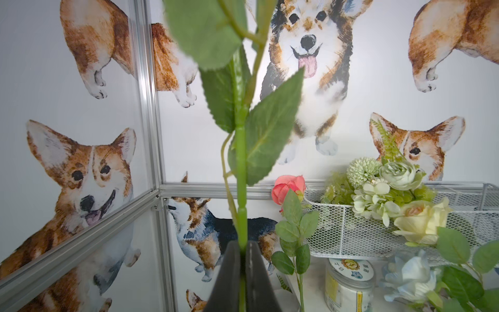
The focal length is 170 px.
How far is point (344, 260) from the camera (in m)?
0.348
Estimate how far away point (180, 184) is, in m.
0.487
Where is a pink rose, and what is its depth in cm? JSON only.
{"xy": [286, 182], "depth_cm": 36.1}
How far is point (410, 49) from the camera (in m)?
0.391
